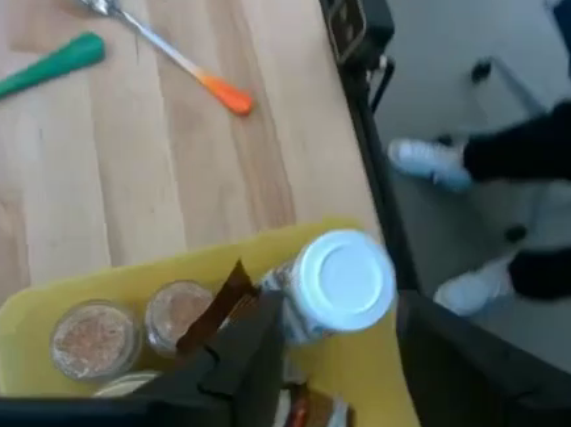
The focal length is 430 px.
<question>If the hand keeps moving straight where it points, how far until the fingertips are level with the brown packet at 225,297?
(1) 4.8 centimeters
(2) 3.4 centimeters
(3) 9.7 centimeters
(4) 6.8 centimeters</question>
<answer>(3) 9.7 centimeters</answer>
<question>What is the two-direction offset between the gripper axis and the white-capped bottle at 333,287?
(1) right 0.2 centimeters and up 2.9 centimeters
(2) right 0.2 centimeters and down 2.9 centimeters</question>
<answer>(2) right 0.2 centimeters and down 2.9 centimeters</answer>
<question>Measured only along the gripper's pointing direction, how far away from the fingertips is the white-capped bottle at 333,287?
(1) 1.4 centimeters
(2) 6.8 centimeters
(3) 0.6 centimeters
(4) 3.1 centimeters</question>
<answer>(2) 6.8 centimeters</answer>
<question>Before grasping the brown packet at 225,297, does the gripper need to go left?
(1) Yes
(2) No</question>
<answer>(1) Yes</answer>
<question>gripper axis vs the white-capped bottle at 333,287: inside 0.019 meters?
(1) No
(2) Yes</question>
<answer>(1) No</answer>
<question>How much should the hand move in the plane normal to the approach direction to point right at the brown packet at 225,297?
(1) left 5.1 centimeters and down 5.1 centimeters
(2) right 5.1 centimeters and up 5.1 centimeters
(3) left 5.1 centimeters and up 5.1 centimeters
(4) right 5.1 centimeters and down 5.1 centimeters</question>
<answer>(1) left 5.1 centimeters and down 5.1 centimeters</answer>
